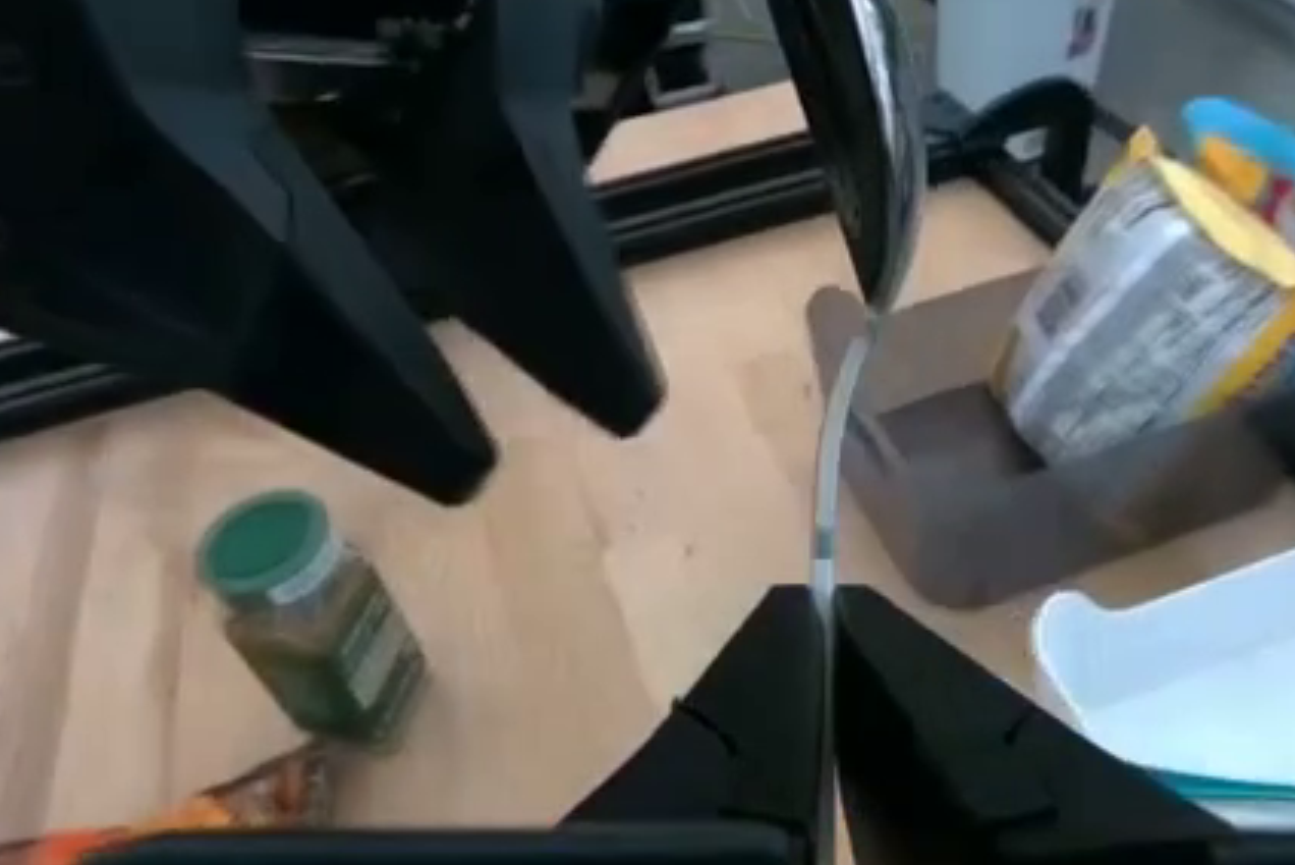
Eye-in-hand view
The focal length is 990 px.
Relative to the small jar at (322, 634), the orange ramen packet at (279, 796) is, in the camera's directions, 3.0 cm to the left, 6.6 cm down and 3.3 cm forward.
the on-screen vertical direction for getting the green lid to the orange ramen packet is down
To reach the horizontal middle of the picture, the green lid must slide right.
